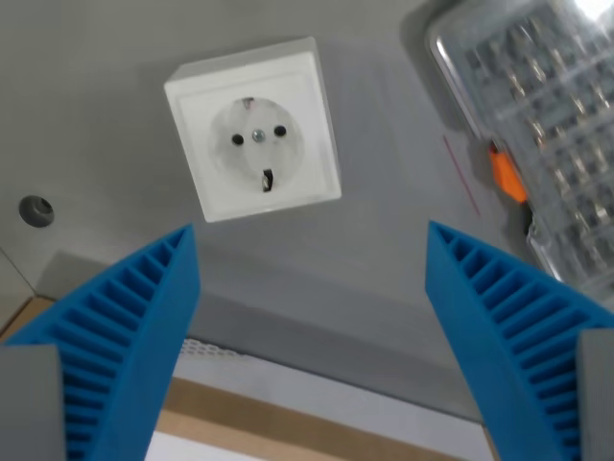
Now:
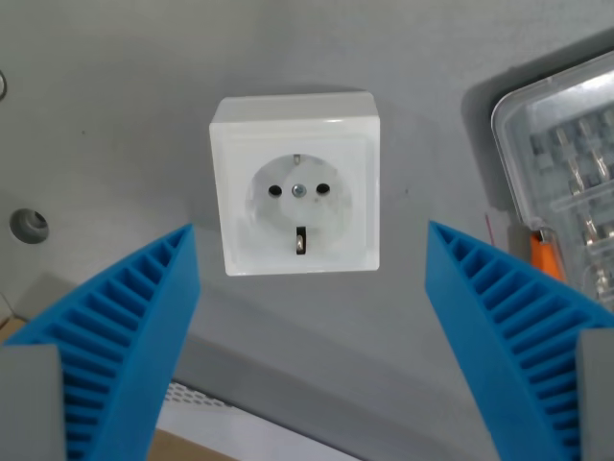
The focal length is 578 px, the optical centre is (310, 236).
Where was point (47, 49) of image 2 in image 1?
[22, 48]
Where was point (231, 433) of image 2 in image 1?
[245, 376]
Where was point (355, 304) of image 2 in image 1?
[339, 242]
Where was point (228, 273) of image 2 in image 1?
[207, 220]
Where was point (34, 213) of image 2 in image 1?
[40, 199]
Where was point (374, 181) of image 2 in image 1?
[319, 112]
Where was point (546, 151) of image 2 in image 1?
[482, 63]
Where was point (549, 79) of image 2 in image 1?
out of view
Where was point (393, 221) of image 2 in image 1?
[359, 156]
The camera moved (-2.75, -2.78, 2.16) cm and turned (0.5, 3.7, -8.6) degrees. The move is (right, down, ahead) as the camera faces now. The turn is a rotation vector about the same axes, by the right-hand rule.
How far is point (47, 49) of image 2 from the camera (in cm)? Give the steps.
Same point in image 1: (22, 48)
Lens distortion: small
Corrected for the turn = (22, 48) rotated by (-0.5, -3.7, 8.6) degrees = (7, 2)
Shift in y = 2 − 49 = -47 px
Pixels from centre = 2 − 236 = -234 px
Depth = (focal length × move down − pixels from centre × move ahead) / shift = (578 × (-2.78) − (-234) × 2.16) / (-47) = (-1606.84 − (-505.44)) / (-47) = -1101.4 / (-47) = 23.4 cm
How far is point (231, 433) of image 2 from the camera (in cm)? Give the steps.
Same point in image 1: (245, 376)
Lens distortion: small
Corrected for the turn = (245, 376) rotated by (-0.5, -3.7, 8.6) degrees = (186, 369)
Shift in y = 369 − 433 = -64 px
Pixels from centre = 369 − 236 = 133 px
Depth = (focal length × move down − pixels from centre × move ahead) / shift = (578 × (-2.78) − 133 × 2.16) / (-64) = (-1606.84 − 287.28) / (-64) = -1894.12 / (-64) = 29.6 cm
